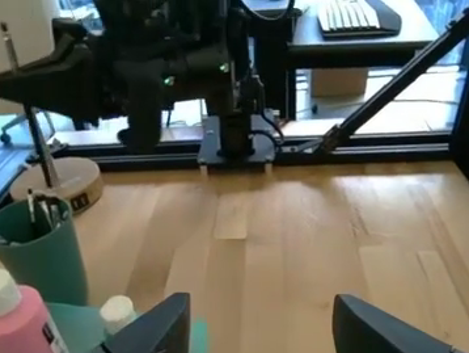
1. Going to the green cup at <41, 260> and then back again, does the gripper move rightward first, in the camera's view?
no
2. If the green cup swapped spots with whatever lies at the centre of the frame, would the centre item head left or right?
left
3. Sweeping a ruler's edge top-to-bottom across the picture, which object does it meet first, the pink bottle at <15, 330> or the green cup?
the green cup
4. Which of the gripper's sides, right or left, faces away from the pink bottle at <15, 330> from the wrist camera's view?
right
